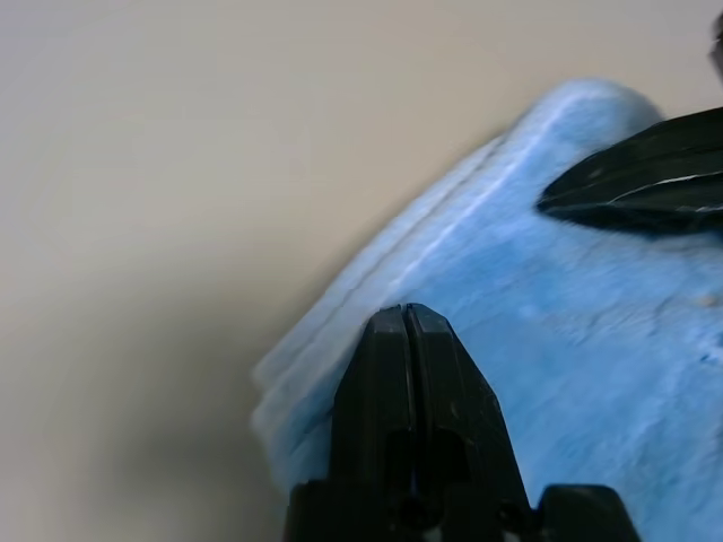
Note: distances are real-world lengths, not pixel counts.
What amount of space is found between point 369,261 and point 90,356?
77 mm

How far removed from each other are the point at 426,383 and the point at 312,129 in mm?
112

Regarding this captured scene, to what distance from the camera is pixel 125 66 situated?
0.164 metres

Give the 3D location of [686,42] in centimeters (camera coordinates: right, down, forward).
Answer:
(16.3, -11.6, 22.1)

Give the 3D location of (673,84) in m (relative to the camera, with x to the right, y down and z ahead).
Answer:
(0.144, -0.088, 0.203)

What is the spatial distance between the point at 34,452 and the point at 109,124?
10.4 cm

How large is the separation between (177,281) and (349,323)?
0.056 meters

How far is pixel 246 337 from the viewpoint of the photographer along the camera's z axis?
0.124m

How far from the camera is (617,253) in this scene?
0.427 ft

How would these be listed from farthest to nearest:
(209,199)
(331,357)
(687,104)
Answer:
1. (687,104)
2. (209,199)
3. (331,357)

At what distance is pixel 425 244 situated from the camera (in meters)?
0.116

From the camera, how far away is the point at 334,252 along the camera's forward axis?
13.9 cm

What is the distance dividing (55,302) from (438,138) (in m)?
0.135

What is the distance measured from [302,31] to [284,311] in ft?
0.415

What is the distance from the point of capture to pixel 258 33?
0.595 ft

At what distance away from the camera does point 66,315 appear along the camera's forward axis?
12.0 centimetres

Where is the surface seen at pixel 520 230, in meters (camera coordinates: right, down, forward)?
(0.046, -0.012, 0.127)

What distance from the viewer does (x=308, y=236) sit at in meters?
0.140

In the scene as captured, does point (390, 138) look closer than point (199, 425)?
No

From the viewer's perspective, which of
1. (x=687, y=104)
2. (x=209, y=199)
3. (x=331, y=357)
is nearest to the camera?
(x=331, y=357)

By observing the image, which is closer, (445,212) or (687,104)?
(445,212)

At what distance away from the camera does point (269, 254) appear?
0.136 metres

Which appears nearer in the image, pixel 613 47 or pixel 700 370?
pixel 700 370
